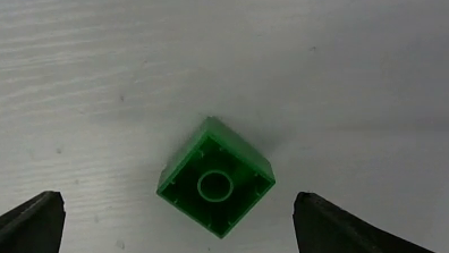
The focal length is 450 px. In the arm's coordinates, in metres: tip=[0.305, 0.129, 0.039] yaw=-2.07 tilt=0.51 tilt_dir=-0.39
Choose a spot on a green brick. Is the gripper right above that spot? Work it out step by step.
Green brick: pixel (214, 180)
Where the gripper would land: (180, 177)
Offset right in the image ≈ 0.013 m
Offset up in the image ≈ -0.003 m
Image right, in the arm's axes = (cos(yaw), sin(yaw)) = (cos(-2.07), sin(-2.07)) = (-0.479, -0.878)
Image up, in the arm's axes = (-sin(yaw), cos(yaw)) = (0.878, -0.479)
Move = offset right × image right + offset up × image up = 0.013 × (-0.479, -0.878) + (-0.003) × (0.878, -0.479) = (-0.009, -0.010) m
New position = tip + move = (0.305, 0.129) + (-0.009, -0.010) = (0.296, 0.119) m
Length of the move = √((-0.009)² + (-0.010)²) = 0.013 m
Lined up (within 0.02 m)? 0.013 < 0.02, so yes
